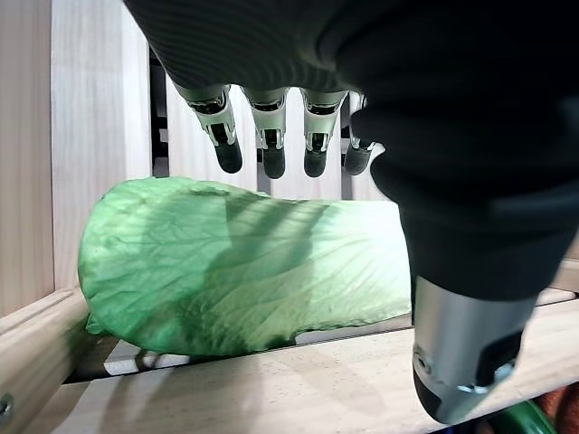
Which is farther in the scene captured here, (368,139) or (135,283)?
(135,283)

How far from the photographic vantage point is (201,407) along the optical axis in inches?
3.42

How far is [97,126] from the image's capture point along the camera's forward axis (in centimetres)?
21.5

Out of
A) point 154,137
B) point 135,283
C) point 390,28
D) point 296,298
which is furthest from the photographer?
point 154,137

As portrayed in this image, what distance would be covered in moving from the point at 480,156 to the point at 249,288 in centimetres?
9.1

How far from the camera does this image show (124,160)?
22.1 centimetres

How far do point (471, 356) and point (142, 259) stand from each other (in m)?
0.104

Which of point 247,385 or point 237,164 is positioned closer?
point 247,385

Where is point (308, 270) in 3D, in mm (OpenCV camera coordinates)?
(8, 21, 160)

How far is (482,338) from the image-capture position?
0.069 metres

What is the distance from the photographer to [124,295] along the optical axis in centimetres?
9.2

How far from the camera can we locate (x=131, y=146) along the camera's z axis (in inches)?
8.80

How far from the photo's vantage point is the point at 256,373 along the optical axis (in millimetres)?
100

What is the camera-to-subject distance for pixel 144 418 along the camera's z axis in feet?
0.354

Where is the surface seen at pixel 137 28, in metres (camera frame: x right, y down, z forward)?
(-0.124, -0.161, 0.224)

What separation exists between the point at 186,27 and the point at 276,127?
93mm

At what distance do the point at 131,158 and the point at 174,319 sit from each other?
0.583 feet

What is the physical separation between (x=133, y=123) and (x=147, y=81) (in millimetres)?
35

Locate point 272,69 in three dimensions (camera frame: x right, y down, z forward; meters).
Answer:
(-0.006, -0.045, 0.077)

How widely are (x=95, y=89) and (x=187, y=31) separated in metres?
0.206

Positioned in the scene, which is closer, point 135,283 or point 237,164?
point 135,283

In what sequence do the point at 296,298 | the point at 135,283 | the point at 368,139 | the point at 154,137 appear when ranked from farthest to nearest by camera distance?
1. the point at 154,137
2. the point at 296,298
3. the point at 135,283
4. the point at 368,139

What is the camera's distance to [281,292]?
0.150 meters
